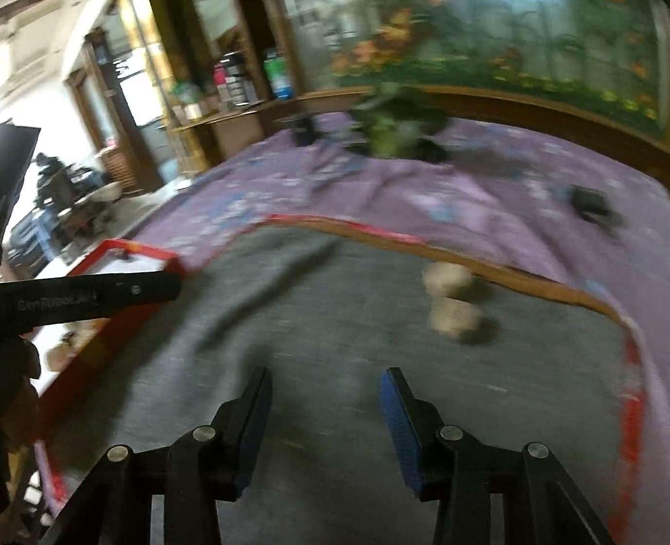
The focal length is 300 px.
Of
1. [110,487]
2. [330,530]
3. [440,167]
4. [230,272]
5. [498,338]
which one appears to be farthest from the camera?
[440,167]

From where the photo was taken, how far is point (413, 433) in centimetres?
7.5

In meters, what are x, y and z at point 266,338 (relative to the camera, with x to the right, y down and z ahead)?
(-0.050, 0.048, 0.212)

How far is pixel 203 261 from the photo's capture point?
0.315 metres

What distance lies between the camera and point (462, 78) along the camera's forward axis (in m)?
0.996

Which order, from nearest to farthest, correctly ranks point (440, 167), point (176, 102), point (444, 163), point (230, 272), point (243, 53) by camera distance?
point (230, 272), point (440, 167), point (444, 163), point (243, 53), point (176, 102)

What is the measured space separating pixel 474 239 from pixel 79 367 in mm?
379

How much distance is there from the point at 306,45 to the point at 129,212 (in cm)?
295.9

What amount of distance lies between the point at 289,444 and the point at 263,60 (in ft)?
5.935

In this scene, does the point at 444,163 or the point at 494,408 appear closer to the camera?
the point at 494,408

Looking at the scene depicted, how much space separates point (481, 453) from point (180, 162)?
2.583m

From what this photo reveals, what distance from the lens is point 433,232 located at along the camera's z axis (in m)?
0.265

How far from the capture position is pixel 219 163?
212.3cm

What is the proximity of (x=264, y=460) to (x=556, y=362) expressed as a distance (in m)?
0.191

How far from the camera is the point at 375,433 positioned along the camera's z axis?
14.8 cm

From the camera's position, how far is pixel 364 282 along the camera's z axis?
0.236m

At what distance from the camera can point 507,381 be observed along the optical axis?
15.2 centimetres

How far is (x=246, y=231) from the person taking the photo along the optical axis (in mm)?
330

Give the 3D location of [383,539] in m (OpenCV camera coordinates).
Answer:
(0.026, 0.128, 0.102)

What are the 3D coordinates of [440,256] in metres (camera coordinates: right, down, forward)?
(0.086, -0.014, 0.235)

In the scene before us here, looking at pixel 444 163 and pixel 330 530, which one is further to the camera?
pixel 444 163

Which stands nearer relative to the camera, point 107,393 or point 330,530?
point 330,530

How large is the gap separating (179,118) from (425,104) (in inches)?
82.09
